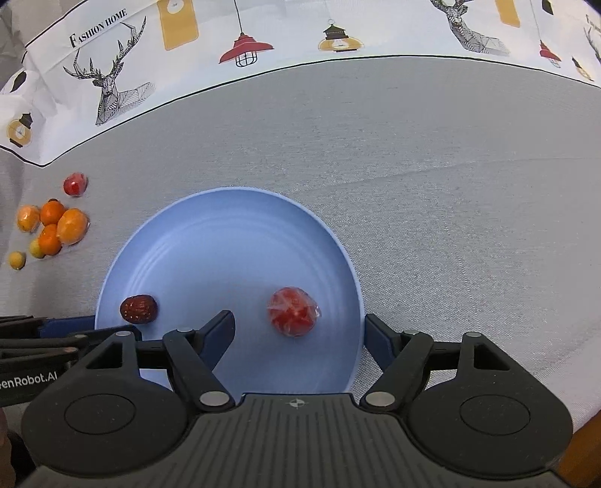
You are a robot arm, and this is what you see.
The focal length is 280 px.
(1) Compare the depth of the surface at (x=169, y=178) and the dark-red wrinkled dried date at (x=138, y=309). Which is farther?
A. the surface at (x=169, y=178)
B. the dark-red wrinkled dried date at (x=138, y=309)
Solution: A
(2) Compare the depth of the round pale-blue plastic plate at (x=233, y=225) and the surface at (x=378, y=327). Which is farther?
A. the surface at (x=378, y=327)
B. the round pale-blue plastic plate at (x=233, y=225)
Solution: B
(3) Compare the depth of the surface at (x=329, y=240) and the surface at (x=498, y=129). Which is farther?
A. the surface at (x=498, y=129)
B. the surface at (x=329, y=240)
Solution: A
